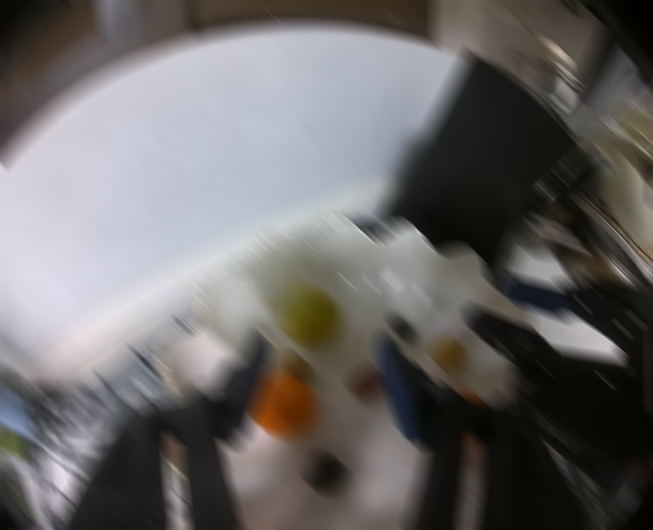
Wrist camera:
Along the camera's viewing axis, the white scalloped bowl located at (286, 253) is 8.4 inches out.
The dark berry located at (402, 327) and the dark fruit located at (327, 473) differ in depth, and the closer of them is the dark fruit.
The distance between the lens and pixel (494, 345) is 4.3 inches.
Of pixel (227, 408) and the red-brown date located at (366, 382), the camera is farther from the red-brown date located at (366, 382).
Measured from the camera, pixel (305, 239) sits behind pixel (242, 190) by 2.3 inches.
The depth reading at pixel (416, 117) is 10.2 inches.
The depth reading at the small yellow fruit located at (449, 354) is 7.1 inches.
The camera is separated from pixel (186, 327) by 8.9 inches.
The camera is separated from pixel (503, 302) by 6.6 inches.
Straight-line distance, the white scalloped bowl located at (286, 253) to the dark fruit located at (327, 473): 6.9 inches.
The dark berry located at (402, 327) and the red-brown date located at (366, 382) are 2.4 inches apart.
